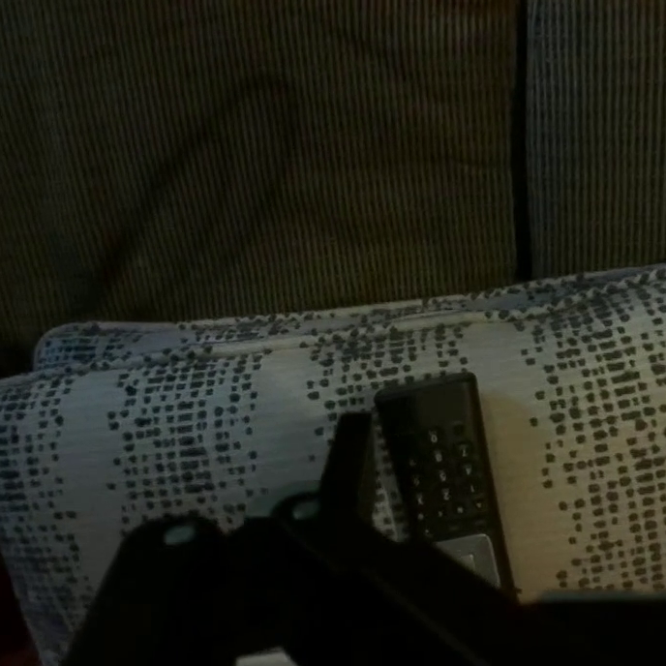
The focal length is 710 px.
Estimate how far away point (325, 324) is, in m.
0.48
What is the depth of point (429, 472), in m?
0.35
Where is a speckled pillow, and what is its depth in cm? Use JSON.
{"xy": [634, 407], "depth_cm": 35.7}
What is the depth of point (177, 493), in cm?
39.7
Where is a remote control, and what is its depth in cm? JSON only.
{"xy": [443, 479], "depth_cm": 34.5}
